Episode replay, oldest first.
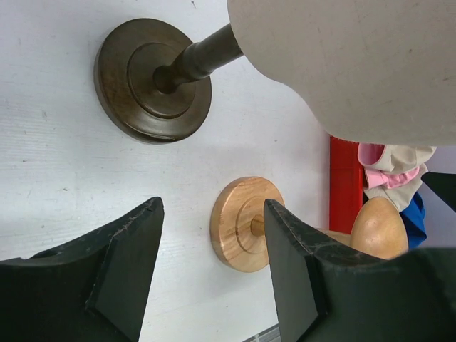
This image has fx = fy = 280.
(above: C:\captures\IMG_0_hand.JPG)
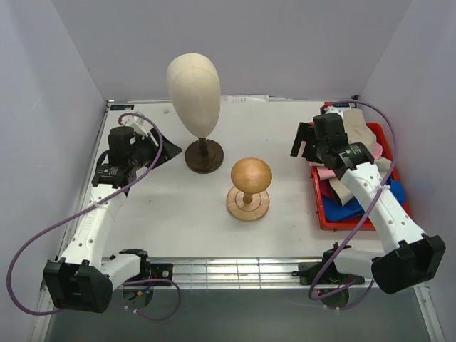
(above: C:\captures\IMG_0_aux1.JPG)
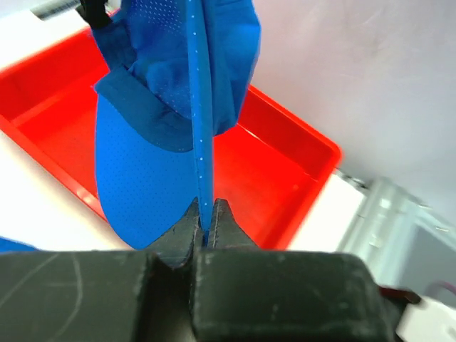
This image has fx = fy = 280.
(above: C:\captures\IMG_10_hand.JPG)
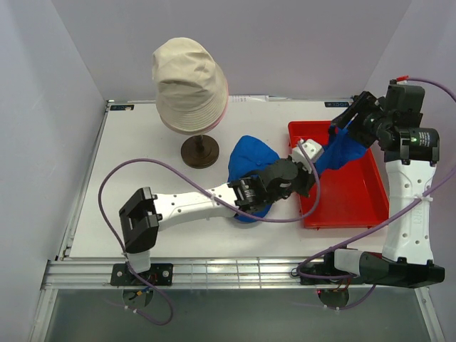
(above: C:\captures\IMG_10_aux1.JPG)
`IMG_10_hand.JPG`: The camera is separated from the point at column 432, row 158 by 0.431 metres.
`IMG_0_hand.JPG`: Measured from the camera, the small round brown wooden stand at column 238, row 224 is 0.427 metres away.
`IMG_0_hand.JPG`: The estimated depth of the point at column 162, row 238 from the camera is 0.376 metres.
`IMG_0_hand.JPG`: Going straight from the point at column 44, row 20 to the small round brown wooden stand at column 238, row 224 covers 0.348 metres.
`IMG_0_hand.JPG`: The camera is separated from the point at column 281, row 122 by 0.527 metres.
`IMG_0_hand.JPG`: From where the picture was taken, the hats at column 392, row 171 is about 0.593 metres away.
